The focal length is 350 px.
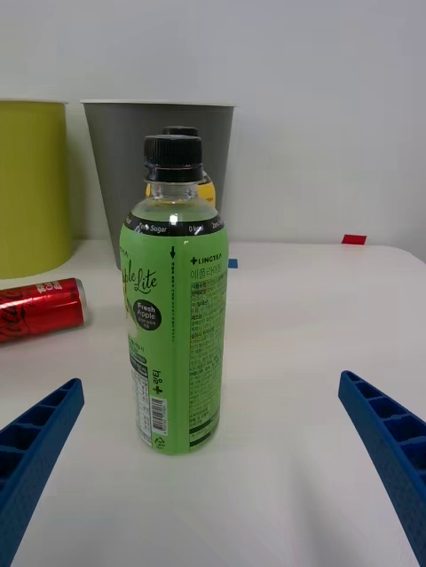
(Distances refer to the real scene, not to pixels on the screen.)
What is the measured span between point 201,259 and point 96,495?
0.168m

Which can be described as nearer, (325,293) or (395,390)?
(395,390)

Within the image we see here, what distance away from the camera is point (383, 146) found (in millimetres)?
576

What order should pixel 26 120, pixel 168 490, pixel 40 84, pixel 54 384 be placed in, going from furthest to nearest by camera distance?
pixel 40 84 → pixel 26 120 → pixel 54 384 → pixel 168 490

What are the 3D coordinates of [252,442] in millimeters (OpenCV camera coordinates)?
(30, 118, 259)

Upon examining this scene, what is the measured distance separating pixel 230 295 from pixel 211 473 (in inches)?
10.16

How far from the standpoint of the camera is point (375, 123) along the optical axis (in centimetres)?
55.7

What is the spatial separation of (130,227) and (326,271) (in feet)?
1.399

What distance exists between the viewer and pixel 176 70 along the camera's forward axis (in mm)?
506

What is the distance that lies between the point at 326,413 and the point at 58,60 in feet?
1.864

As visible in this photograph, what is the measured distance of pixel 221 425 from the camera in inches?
10.71

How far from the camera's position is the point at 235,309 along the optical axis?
43.3 cm

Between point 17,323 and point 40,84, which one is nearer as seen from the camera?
point 17,323

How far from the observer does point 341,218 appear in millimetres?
638

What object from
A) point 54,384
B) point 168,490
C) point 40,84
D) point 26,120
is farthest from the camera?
point 40,84

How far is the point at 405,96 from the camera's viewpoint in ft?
1.768

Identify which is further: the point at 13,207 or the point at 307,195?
the point at 307,195

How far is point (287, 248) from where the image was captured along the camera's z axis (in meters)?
0.629

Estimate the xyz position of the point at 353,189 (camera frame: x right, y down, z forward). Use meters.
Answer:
(0.250, -0.168, 0.611)

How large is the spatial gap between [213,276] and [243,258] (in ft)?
1.323

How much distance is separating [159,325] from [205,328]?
1.03 inches

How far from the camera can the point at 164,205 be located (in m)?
0.176

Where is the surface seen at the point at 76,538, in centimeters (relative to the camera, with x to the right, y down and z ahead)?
(-7.7, 14.6, 19.7)
